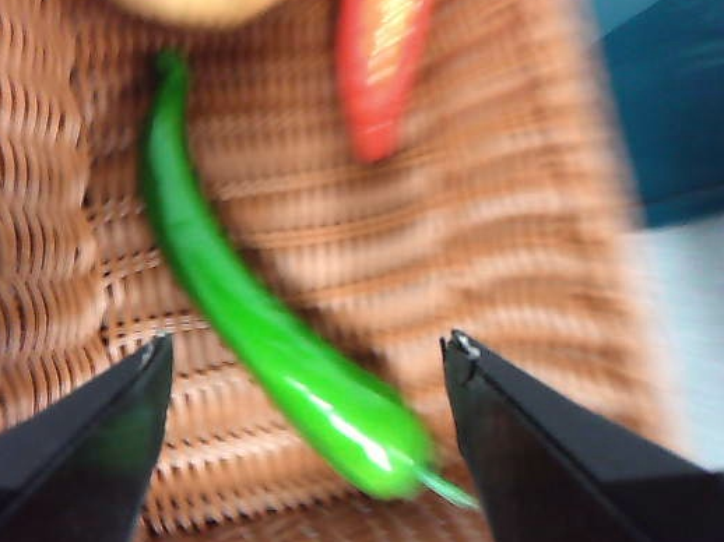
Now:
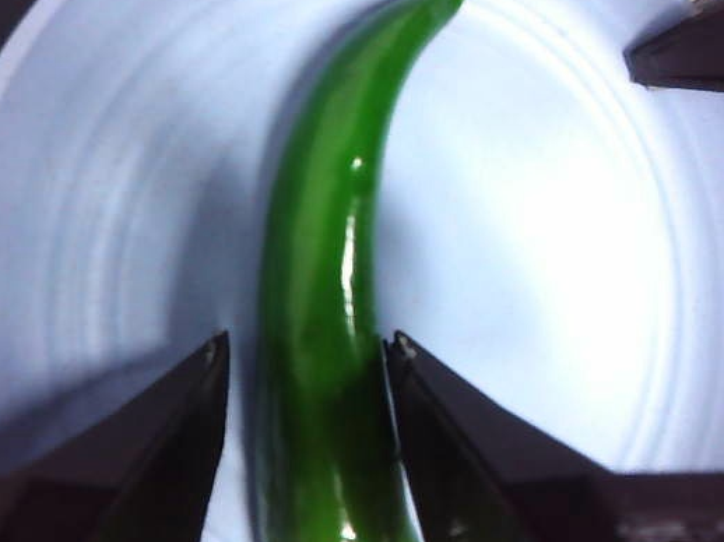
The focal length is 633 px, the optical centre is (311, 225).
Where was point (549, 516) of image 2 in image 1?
on the gripper
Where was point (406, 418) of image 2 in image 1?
on the gripper
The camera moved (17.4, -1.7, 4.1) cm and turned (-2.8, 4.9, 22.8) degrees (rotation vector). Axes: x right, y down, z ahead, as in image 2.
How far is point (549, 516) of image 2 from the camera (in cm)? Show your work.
Match in image 1: it moves with the camera, so can't triangulate
Depth ~ 6.4 cm
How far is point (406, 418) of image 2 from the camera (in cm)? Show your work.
Match in image 1: it moves with the camera, so can't triangulate
Depth ~ 11.3 cm
